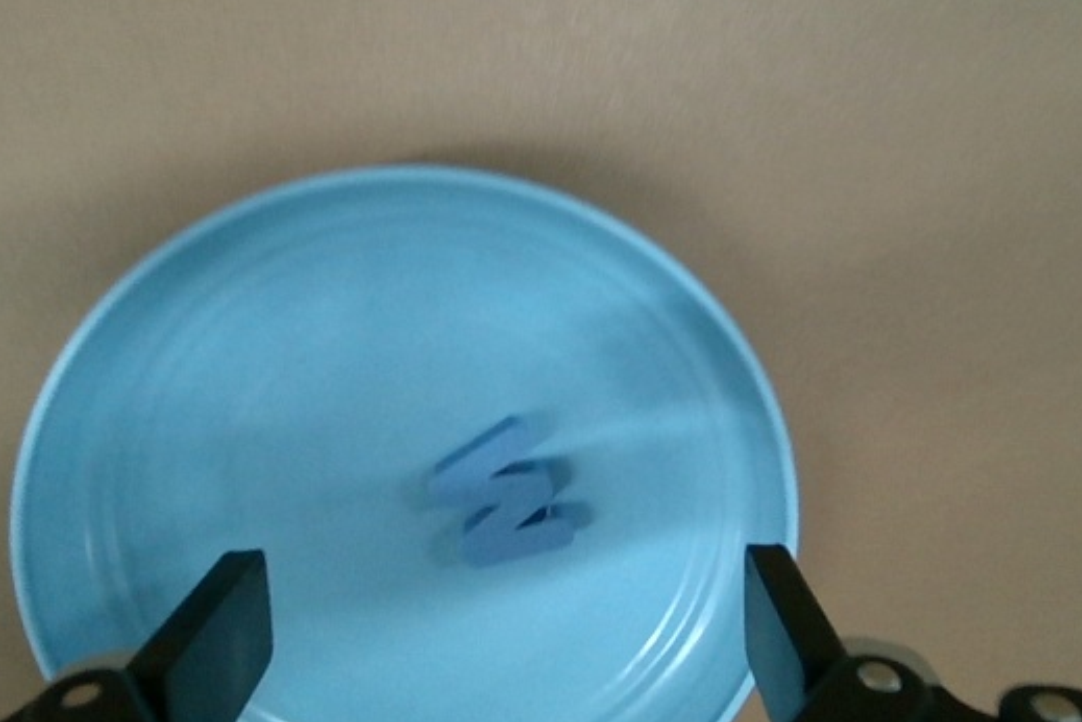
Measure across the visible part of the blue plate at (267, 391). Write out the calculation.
Actual size ≈ 18.9 cm
Opposite edges: (19, 464), (791, 464)
Size in the image = 791 − 19 = 772 px
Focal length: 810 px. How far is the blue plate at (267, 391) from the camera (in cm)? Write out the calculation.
Depth = focal length × actual size ÷ size in the image = 810 × 18.9 ÷ 772 = 19.8 cm
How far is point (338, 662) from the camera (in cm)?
22.5
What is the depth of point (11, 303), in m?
0.21
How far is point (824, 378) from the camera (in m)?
0.23
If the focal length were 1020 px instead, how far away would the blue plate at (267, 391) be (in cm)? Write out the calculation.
Depth = focal length × actual size ÷ size in the image = 1020 × 18.9 ÷ 772 = 25.0 cm
